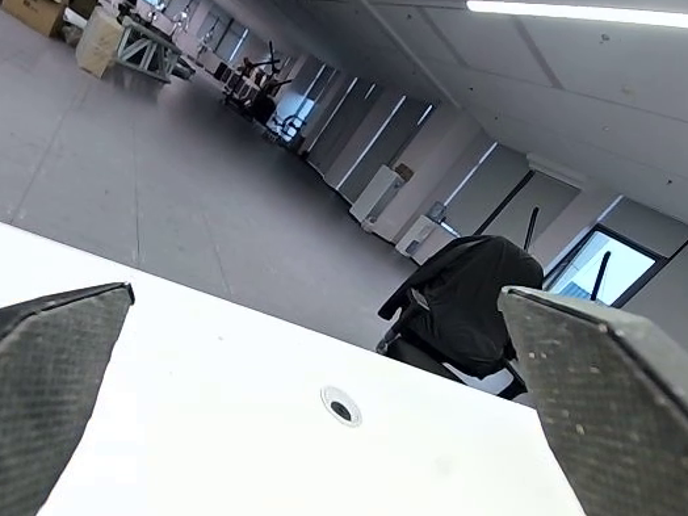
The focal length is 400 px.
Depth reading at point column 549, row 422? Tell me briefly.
3.2 inches from the camera.
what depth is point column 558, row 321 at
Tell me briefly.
Close to 3.1 inches.
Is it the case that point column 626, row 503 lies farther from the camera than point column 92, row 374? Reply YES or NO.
NO.
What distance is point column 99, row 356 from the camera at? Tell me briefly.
It's 3.3 inches away.
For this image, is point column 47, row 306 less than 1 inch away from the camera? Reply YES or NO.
NO.
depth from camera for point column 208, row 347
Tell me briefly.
It's roughly 15.6 inches from the lens.
